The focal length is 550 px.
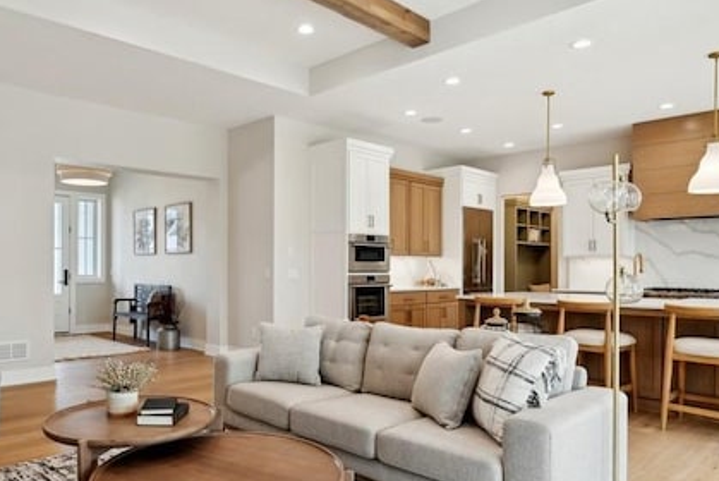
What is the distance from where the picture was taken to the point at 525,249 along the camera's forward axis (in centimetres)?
913

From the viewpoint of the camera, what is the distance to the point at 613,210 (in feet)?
8.94

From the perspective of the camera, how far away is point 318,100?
575 cm

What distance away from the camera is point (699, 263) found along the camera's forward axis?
692 cm

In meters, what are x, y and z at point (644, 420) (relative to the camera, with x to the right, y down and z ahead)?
(2.21, 1.42, 4.49)

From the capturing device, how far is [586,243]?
292 inches

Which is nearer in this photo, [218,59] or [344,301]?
[218,59]

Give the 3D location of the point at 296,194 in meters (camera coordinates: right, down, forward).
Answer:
(-0.78, -0.54, 6.56)

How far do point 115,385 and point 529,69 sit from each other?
420cm

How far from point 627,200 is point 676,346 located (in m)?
2.04

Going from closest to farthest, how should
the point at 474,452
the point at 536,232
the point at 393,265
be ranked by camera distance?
the point at 474,452
the point at 393,265
the point at 536,232

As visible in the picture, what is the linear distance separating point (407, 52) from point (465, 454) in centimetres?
351

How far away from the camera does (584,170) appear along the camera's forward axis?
738 centimetres

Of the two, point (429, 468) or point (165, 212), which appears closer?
point (429, 468)

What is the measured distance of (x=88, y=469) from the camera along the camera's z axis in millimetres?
2076

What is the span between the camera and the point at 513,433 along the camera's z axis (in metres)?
2.17

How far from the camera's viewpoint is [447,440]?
7.87 ft

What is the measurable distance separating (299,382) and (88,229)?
7.71 meters

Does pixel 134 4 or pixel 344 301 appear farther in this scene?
pixel 344 301

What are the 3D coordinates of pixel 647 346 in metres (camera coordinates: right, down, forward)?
(2.35, 0.88, 4.75)

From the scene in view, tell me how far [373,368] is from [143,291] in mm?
6251

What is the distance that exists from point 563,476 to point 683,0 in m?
3.20

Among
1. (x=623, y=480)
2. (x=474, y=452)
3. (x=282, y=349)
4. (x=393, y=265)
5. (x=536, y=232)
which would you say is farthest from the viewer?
(x=536, y=232)
